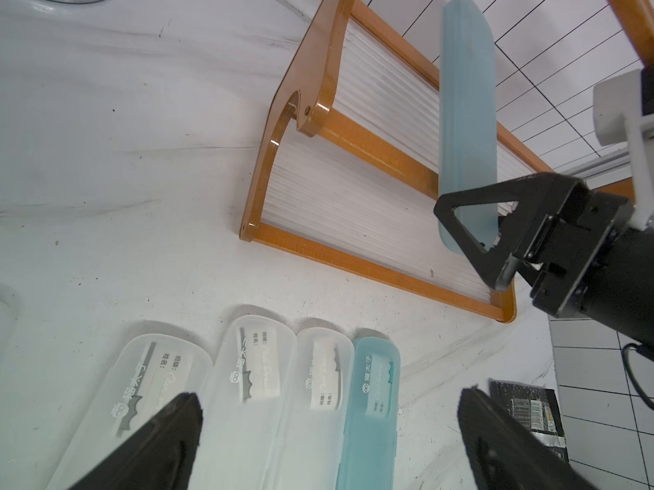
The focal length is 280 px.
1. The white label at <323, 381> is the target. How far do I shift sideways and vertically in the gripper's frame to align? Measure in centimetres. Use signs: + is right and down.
(0.6, 18.5)
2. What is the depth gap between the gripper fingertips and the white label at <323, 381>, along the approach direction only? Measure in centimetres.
15.3
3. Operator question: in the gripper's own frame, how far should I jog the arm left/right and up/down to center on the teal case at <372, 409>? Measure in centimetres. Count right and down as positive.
(6.5, 22.8)
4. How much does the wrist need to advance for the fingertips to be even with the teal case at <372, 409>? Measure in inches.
5.9
